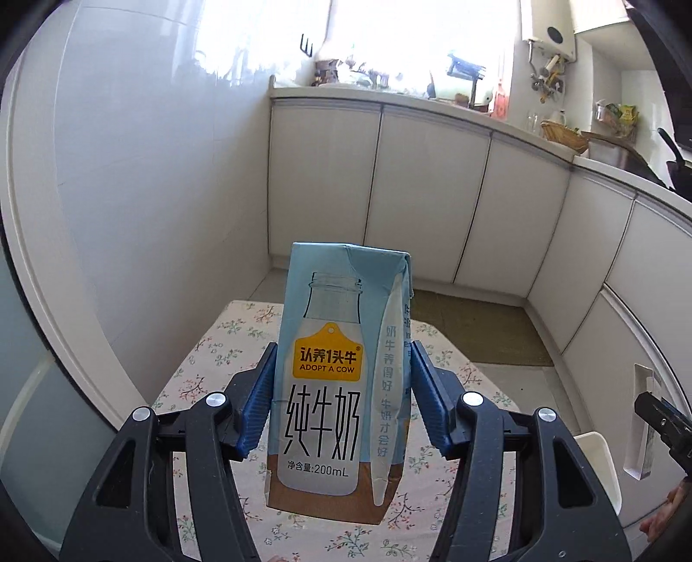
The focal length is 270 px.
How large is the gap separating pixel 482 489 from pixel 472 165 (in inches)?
38.58

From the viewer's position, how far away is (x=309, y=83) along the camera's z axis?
3.461 ft

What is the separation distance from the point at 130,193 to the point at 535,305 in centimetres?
139.0

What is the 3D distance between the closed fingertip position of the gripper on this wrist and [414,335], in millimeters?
410

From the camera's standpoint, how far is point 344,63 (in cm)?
109.4

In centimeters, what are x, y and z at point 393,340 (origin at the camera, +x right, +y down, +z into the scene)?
(1.9, 2.2, 10.1)

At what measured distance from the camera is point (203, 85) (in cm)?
42.5

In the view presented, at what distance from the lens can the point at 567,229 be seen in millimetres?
761

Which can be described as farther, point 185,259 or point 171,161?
point 185,259

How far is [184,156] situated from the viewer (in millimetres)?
464

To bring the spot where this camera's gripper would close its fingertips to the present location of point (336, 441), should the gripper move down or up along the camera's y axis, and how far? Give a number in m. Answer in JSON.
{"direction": "down", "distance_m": 0.024}

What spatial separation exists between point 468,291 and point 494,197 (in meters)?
0.43

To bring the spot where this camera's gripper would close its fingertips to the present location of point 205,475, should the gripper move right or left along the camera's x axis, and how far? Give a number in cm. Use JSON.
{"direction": "left", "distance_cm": 3.2}

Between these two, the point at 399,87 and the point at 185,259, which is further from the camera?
the point at 399,87

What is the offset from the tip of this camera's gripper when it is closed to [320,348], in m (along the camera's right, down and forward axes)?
(-0.009, -0.010, -0.033)

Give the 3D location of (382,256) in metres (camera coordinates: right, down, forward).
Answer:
(0.015, -0.011, 0.109)

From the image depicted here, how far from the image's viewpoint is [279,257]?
3.728ft

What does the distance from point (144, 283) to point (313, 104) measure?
76.4 cm

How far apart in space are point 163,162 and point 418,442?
669 mm

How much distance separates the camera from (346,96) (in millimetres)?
733

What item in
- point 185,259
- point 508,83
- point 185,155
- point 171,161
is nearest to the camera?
point 171,161

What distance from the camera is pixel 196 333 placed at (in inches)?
25.28

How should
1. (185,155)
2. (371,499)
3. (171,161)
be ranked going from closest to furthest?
(371,499)
(171,161)
(185,155)

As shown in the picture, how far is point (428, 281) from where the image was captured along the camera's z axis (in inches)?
42.70

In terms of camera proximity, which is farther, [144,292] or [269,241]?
[269,241]

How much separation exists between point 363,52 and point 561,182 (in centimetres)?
119.9

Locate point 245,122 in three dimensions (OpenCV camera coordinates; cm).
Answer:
(-30.5, -48.7, 66.6)
